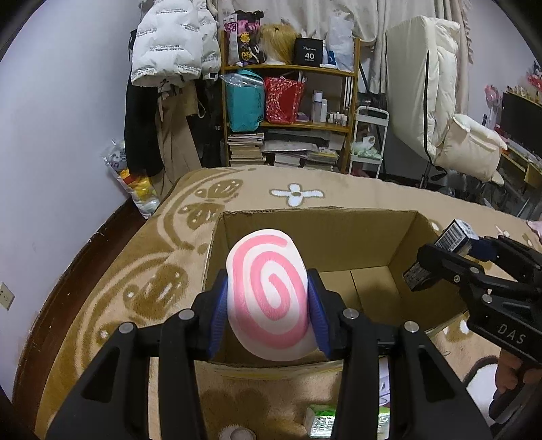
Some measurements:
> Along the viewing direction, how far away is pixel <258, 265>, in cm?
About 11.5 centimetres
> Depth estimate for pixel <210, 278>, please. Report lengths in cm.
About 15.6 centimetres
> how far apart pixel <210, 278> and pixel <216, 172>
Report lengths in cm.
About 45.5 centimetres
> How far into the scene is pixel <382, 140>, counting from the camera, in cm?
About 98.7 centimetres
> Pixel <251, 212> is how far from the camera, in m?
About 0.205 metres
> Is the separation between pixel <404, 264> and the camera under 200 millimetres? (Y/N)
N
